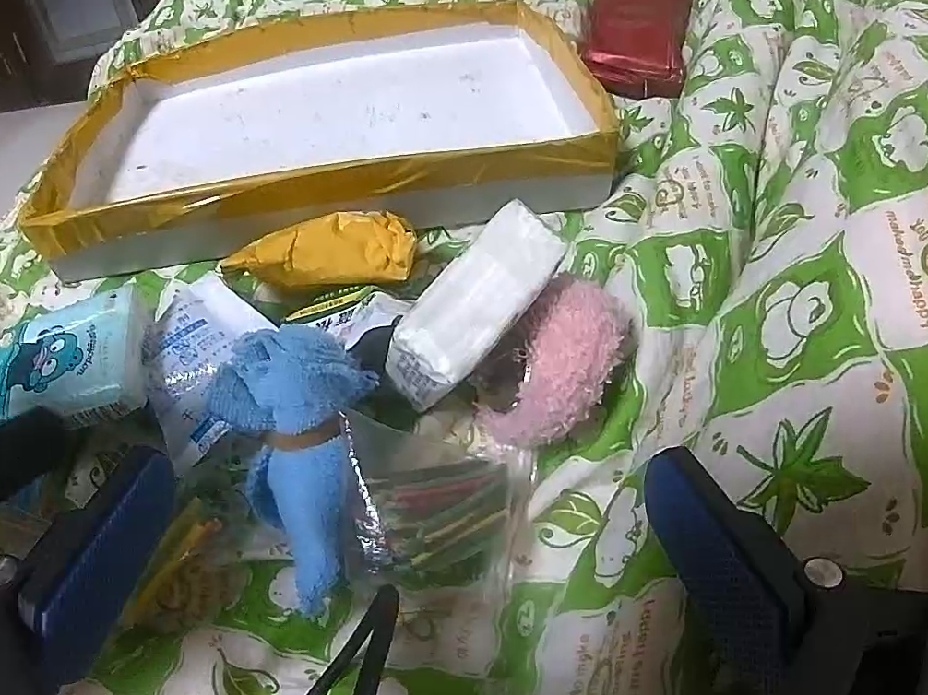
Operator: Does hugging the left side of the frame give more or less clearance from the teal cartoon tissue pack at x=68, y=359 than hugging the right side?
Robot: less
Operator: For a person standing opposite the camera and facing it, which side of the yellow packet at x=336, y=249 is the white tissue pack at x=482, y=313 on from their point of view, right or left?
Robot: left
